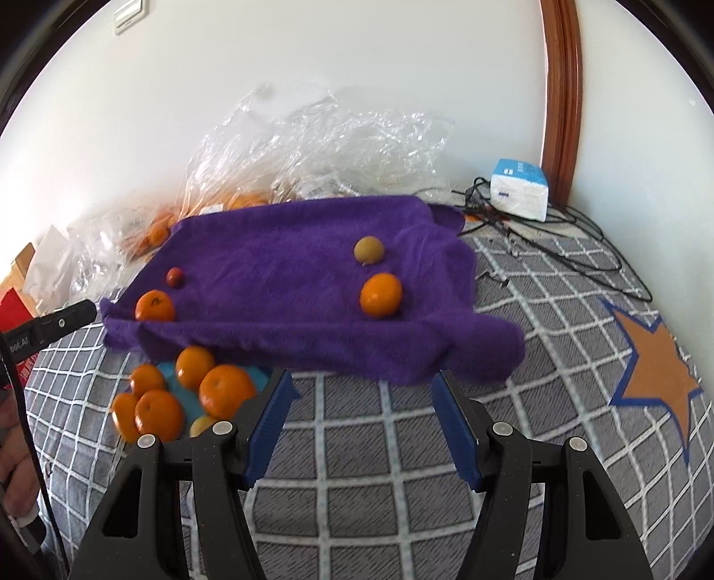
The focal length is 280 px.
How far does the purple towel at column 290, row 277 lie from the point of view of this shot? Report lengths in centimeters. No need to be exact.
26 cm
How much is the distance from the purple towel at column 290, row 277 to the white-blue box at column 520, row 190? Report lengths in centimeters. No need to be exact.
33 cm
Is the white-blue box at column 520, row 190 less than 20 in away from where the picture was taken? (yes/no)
yes
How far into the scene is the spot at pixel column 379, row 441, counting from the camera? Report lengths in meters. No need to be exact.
0.15 m
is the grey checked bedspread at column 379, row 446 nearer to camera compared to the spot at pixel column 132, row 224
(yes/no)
yes
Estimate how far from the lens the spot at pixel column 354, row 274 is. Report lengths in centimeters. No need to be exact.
26 cm
